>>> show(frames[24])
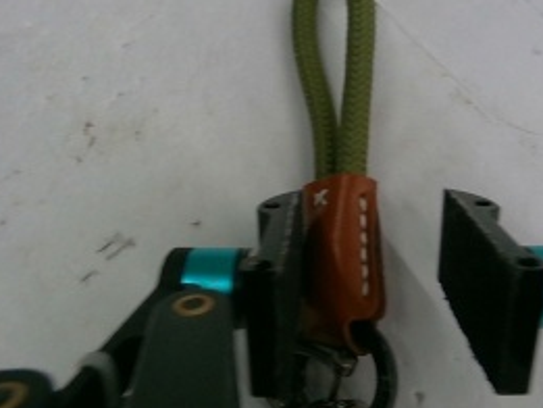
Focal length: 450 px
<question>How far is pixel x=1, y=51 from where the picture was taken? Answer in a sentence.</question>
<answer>Pixel x=1, y=51 has a depth from the camera of 139 mm.</answer>
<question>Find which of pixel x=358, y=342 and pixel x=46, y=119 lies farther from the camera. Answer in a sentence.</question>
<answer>Between pixel x=358, y=342 and pixel x=46, y=119, the greater distance from the camera belongs to pixel x=46, y=119.</answer>
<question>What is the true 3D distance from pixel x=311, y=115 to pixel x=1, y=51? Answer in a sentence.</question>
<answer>The estimated distance from pixel x=1, y=51 to pixel x=311, y=115 is 91 mm.</answer>
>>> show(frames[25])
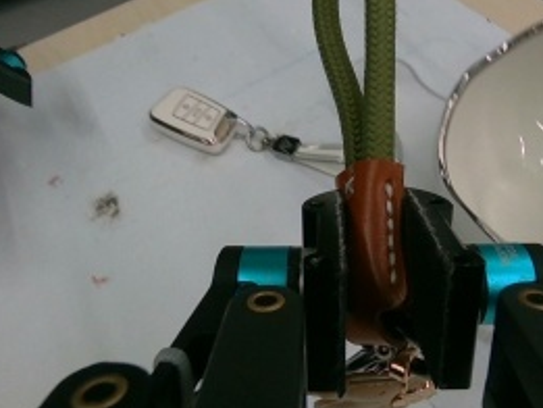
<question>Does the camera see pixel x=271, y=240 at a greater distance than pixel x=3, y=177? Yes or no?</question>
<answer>no</answer>
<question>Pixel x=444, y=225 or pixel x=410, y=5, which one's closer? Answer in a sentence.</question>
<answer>From the camera's viewpoint, the closer of pixel x=410, y=5 and pixel x=444, y=225 is pixel x=444, y=225.</answer>
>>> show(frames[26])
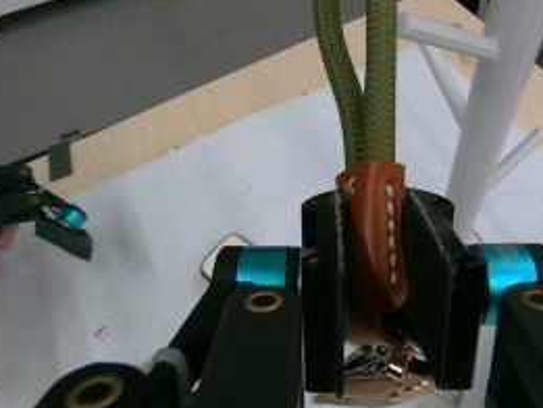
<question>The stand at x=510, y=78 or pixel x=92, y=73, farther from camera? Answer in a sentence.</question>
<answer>Given the stand at x=510, y=78 and pixel x=92, y=73, the farther one from the lens is pixel x=92, y=73.</answer>
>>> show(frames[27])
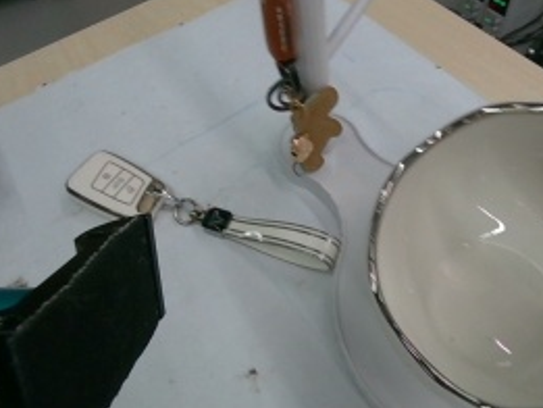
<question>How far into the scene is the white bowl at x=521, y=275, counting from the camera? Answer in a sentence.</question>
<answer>From the viewpoint of this photo, the white bowl at x=521, y=275 is 229 mm away.</answer>
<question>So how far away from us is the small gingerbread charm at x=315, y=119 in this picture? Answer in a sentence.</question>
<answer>The distance between the lens and the small gingerbread charm at x=315, y=119 is 259 mm.</answer>
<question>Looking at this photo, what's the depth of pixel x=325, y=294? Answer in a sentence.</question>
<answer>From where the picture was taken, pixel x=325, y=294 is about 259 mm away.</answer>
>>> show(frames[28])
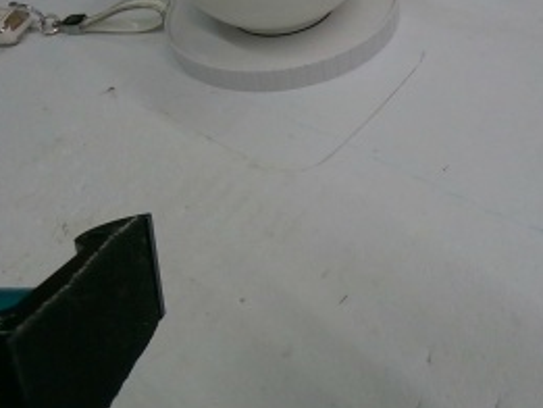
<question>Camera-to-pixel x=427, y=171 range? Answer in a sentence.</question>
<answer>The distance from the camera to pixel x=427, y=171 is 225 mm.</answer>
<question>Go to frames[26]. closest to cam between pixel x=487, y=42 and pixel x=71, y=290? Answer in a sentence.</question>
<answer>Between pixel x=487, y=42 and pixel x=71, y=290, the one closer to the camera is pixel x=487, y=42.</answer>
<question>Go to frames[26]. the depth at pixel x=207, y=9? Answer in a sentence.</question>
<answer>The range from the camera to pixel x=207, y=9 is 1570 mm.</answer>
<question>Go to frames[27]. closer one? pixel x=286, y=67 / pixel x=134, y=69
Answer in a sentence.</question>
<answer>Of pixel x=286, y=67 and pixel x=134, y=69, the shallower in depth is pixel x=286, y=67.</answer>
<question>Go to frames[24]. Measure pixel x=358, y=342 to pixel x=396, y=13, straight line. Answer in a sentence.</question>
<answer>The real-world distance between pixel x=358, y=342 and pixel x=396, y=13 is approximately 97 mm.</answer>
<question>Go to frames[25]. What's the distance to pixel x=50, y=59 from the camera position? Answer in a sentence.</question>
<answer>Pixel x=50, y=59 lies at roughly 456 mm from the camera.</answer>
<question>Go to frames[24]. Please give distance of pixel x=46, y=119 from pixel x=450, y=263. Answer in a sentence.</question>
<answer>The distance separating pixel x=46, y=119 and pixel x=450, y=263 is roughly 112 mm.</answer>
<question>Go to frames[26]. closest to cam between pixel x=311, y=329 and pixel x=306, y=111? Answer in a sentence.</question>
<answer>Of pixel x=311, y=329 and pixel x=306, y=111, the shallower in depth is pixel x=311, y=329.</answer>
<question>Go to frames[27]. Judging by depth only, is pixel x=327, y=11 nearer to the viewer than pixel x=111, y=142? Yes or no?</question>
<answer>no</answer>
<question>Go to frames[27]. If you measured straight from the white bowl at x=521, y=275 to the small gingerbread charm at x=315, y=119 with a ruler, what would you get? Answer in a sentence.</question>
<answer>Going straight from the white bowl at x=521, y=275 to the small gingerbread charm at x=315, y=119 covers 143 mm.</answer>
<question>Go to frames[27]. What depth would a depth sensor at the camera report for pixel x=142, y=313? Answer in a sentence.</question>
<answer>The estimated depth of pixel x=142, y=313 from the camera is 87 mm.</answer>
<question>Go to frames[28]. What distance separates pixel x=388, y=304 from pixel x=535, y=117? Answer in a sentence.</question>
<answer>Going straight from pixel x=388, y=304 to pixel x=535, y=117 covers 140 mm.</answer>
